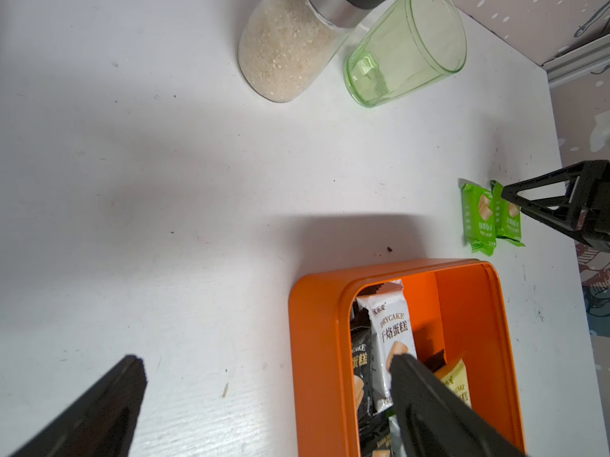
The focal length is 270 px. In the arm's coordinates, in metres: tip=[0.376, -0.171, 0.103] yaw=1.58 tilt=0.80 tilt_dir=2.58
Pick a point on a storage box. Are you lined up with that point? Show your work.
Storage box: pixel (452, 290)
Spot straight below the gripper: (202, 321)
Offset right in the picture ≈ 0.248 m
Offset up in the picture ≈ 0.009 m
Picture right, in the arm's axes = (cos(yaw), sin(yaw)) = (cos(1.58), sin(1.58)) = (-0.009, 1.000)
Picture up, in the arm's axes = (-sin(yaw), cos(yaw)) = (-1.000, -0.009)
Move = offset right · picture right + offset up · picture up = 0.248 · (-0.009, 1.000) + 0.009 · (-1.000, -0.009) = (-0.011, 0.248) m
New position = tip + move = (0.376, -0.171) + (-0.011, 0.248) = (0.365, 0.077) m
Distance to move = √((-0.011)² + 0.248²) = 0.248 m
Lined up (within 0.02 m)? 0.248 ≥ 0.02, so no
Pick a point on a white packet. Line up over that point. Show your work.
White packet: pixel (386, 305)
Spot straight below the gripper: (202, 321)
Offset right in the picture ≈ 0.129 m
Offset up in the picture ≈ 0.005 m
Picture right, in the arm's axes = (cos(yaw), sin(yaw)) = (cos(1.58), sin(1.58)) = (-0.009, 1.000)
Picture up, in the arm's axes = (-sin(yaw), cos(yaw)) = (-1.000, -0.009)
Move = offset right · picture right + offset up · picture up = 0.129 · (-0.009, 1.000) + 0.005 · (-1.000, -0.009) = (-0.006, 0.129) m
New position = tip + move = (0.376, -0.171) + (-0.006, 0.129) = (0.370, -0.042) m
Distance to move = √((-0.006)² + 0.129²) = 0.129 m
Lined up before moving (within 0.02 m)? 0.129 ≥ 0.02, so no
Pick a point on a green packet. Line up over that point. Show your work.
Green packet: pixel (476, 196)
Spot straight below the gripper: (202, 321)
Offset right in the picture ≈ 0.324 m
Offset up in the picture ≈ 0.110 m
Picture right, in the arm's axes = (cos(yaw), sin(yaw)) = (cos(1.58), sin(1.58)) = (-0.009, 1.000)
Picture up, in the arm's axes = (-sin(yaw), cos(yaw)) = (-1.000, -0.009)
Move = offset right · picture right + offset up · picture up = 0.324 · (-0.009, 1.000) + 0.110 · (-1.000, -0.009) = (-0.113, 0.323) m
New position = tip + move = (0.376, -0.171) + (-0.113, 0.323) = (0.263, 0.152) m
Distance to move = √((-0.113)² + 0.323²) = 0.342 m
Lined up before moving (within 0.02 m)? 0.342 ≥ 0.02, so no
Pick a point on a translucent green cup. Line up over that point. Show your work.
Translucent green cup: pixel (410, 52)
Spot straight below the gripper: (202, 321)
Offset right in the picture ≈ 0.130 m
Offset up in the picture ≈ 0.181 m
Picture right, in the arm's axes = (cos(yaw), sin(yaw)) = (cos(1.58), sin(1.58)) = (-0.009, 1.000)
Picture up, in the arm's axes = (-sin(yaw), cos(yaw)) = (-1.000, -0.009)
Move = offset right · picture right + offset up · picture up = 0.130 · (-0.009, 1.000) + 0.181 · (-1.000, -0.009) = (-0.182, 0.128) m
New position = tip + move = (0.376, -0.171) + (-0.182, 0.128) = (0.194, -0.043) m
Distance to move = √((-0.182)² + 0.128²) = 0.223 m
Lined up before moving (within 0.02 m)? 0.223 ≥ 0.02, so no
